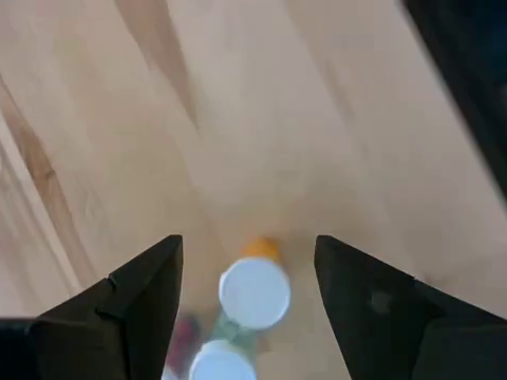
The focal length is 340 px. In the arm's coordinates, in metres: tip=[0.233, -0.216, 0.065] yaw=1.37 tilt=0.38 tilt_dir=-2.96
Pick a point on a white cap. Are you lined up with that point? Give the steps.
White cap: pixel (254, 283)
Going straight down, the gripper lands at: (264, 226)
Offset right in the picture ≈ -0.002 m
Offset up in the picture ≈ -0.018 m
Picture right, in the arm's axes = (cos(yaw), sin(yaw)) = (cos(1.37), sin(1.37)) = (0.199, 0.980)
Picture up, in the arm's axes = (-sin(yaw), cos(yaw)) = (-0.980, 0.199)
Move = offset right × picture right + offset up × picture up = -0.002 × (0.199, 0.980) + (-0.018) × (-0.980, 0.199) = (0.017, -0.006) m
New position = tip + move = (0.233, -0.216) + (0.017, -0.006) = (0.250, -0.222) m
Distance to move = √(0.017² + (-0.006)²) = 0.018 m
Lined up (within 0.02 m)? 0.018 < 0.02, so yes
